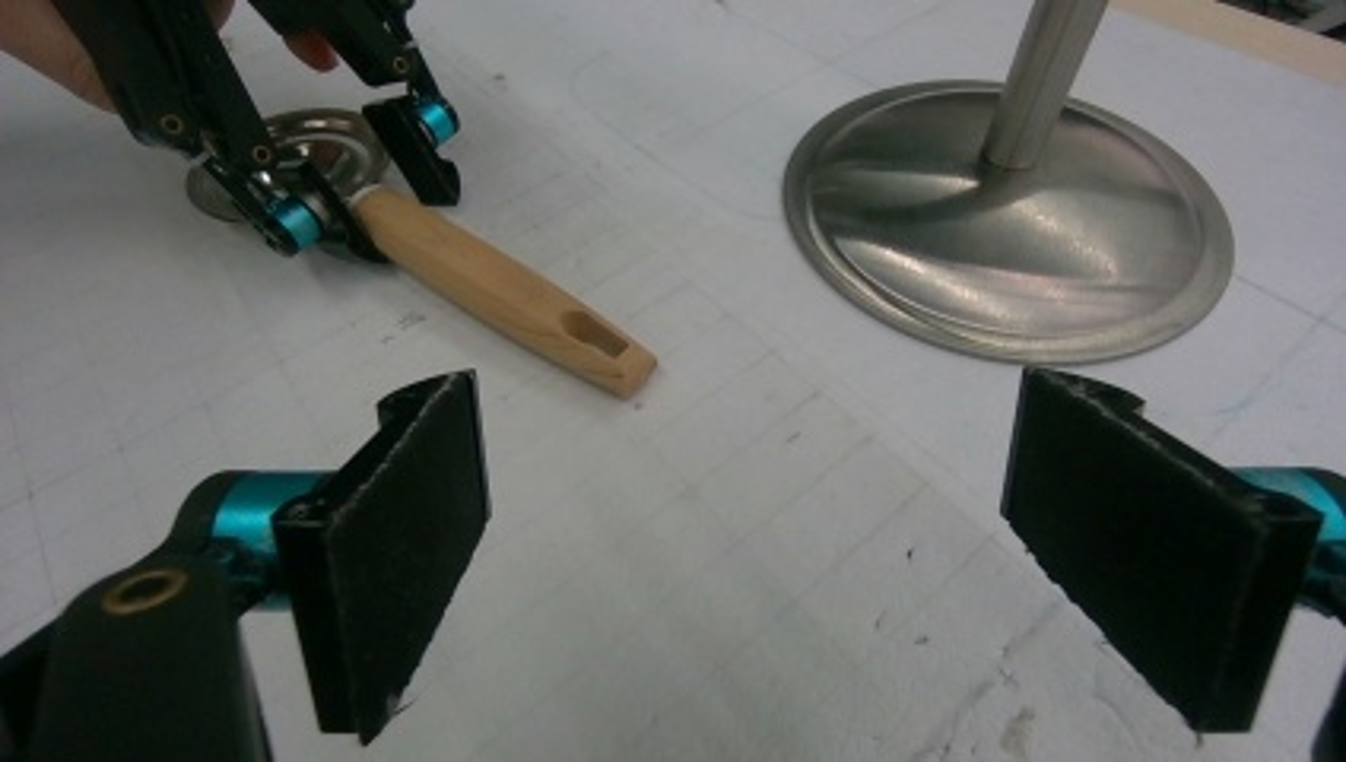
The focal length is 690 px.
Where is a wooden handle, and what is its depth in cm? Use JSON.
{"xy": [461, 265], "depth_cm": 21.0}
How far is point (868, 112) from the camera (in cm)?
27.2
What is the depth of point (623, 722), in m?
0.147
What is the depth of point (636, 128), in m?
0.279
